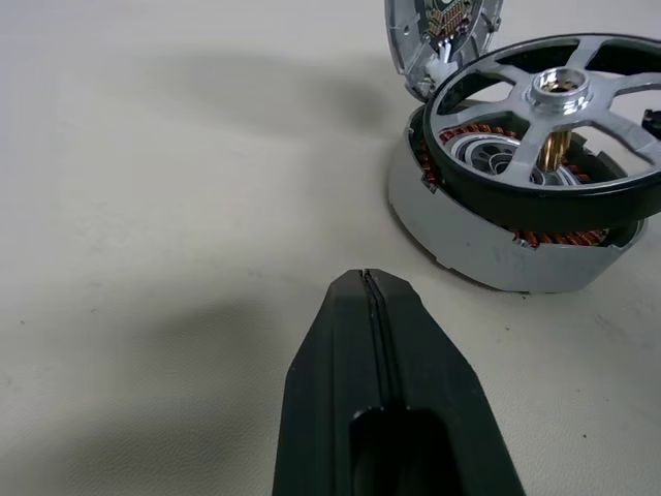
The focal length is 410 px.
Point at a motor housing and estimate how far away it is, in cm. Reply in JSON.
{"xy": [497, 243], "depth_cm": 12.7}
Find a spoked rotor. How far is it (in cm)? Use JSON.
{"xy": [546, 134], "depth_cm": 11.6}
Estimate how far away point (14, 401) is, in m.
0.096
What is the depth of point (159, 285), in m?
0.123
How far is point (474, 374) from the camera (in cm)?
6.3
